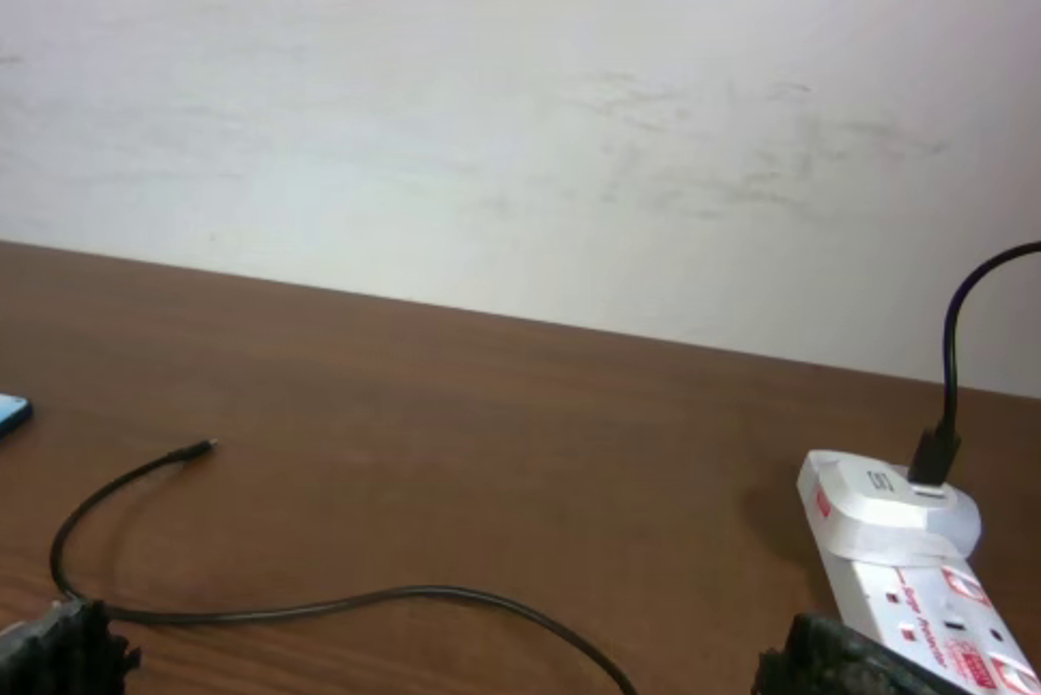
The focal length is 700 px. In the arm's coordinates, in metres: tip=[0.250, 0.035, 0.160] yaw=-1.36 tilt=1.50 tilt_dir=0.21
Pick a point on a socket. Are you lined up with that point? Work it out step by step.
Socket: at (923, 582)
Going straight down, the gripper lands: below the picture
Error right in the picture ~ 0.230 m
Error up in the picture ~ 0.176 m
Picture right, in the arm's axes = (cos(yaw), sin(yaw)) = (cos(-1.36), sin(-1.36)) = (0.209, -0.978)
Picture up, in the arm's axes = (-sin(yaw), cos(yaw)) = (0.978, 0.209)
Move = error right * picture right + error up * picture up = 0.230 * (0.209, -0.978) + 0.176 * (0.978, 0.209) = (0.220, -0.188) m
Target = tip + move = (0.250, 0.035) + (0.220, -0.188) = (0.470, -0.153) m
Length of the move = sqrt(0.220**2 + (-0.188)**2) = 0.289 m
Lined up (within 0.02 m)? 0.289 >= 0.02, so no
